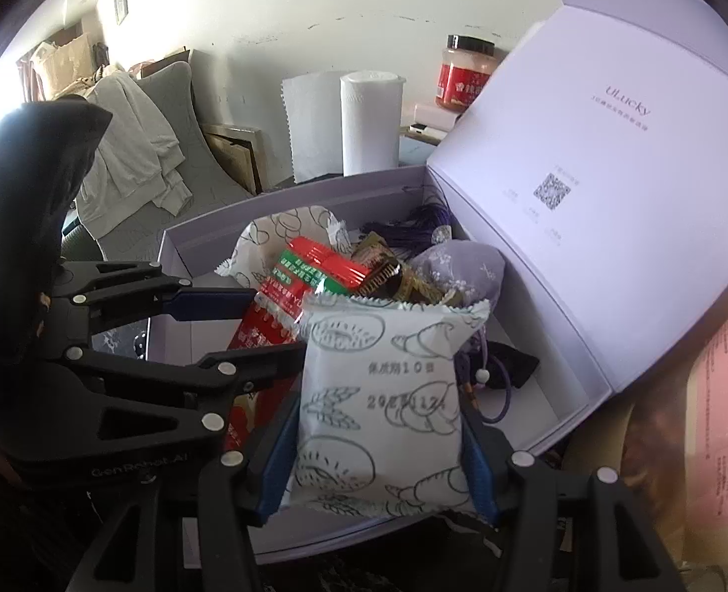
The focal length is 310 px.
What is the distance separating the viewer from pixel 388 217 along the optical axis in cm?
27.0

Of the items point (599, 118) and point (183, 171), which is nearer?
point (599, 118)

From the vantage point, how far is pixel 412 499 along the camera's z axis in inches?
2.78

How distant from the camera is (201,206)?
744mm

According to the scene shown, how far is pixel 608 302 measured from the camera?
123 mm

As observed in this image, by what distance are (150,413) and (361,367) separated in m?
0.066

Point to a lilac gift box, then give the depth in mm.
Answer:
(567, 402), 146 mm

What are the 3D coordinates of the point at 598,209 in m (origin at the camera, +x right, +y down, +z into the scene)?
(0.130, -0.051, 0.129)

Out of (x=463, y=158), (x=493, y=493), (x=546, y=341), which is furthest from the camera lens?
(x=463, y=158)

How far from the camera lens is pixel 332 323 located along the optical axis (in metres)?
0.098

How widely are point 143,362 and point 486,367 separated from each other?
164mm

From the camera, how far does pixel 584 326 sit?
0.439 ft

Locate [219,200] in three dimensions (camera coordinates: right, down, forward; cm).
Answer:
(-40.6, -27.5, 76.8)

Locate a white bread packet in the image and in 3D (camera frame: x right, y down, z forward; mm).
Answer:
[383, 407], at (5, 30, 79)

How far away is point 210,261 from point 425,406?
22.5cm

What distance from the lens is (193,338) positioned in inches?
8.01

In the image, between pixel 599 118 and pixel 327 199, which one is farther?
pixel 327 199

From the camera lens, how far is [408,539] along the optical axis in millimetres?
125

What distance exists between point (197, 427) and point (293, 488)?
0.034m
